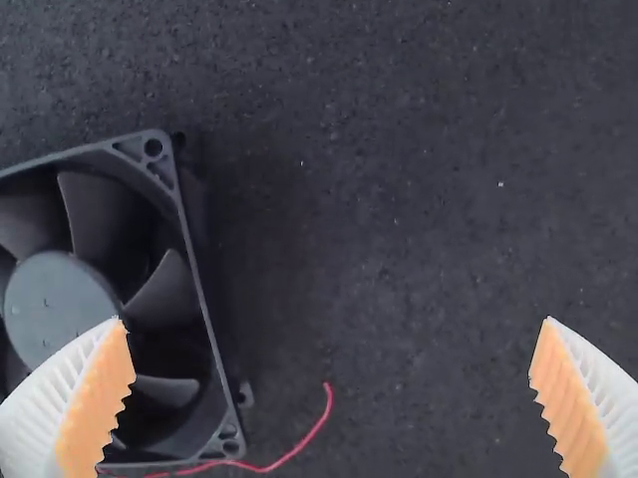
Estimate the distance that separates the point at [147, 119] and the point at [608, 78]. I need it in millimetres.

About 150 millimetres

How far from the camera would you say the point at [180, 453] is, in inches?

About 5.7 inches

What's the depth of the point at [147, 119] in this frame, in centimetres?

About 15.2 centimetres

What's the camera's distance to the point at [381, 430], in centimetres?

About 18.1 centimetres

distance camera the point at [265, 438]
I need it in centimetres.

About 18.0 centimetres

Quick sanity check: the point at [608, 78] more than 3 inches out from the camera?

Yes

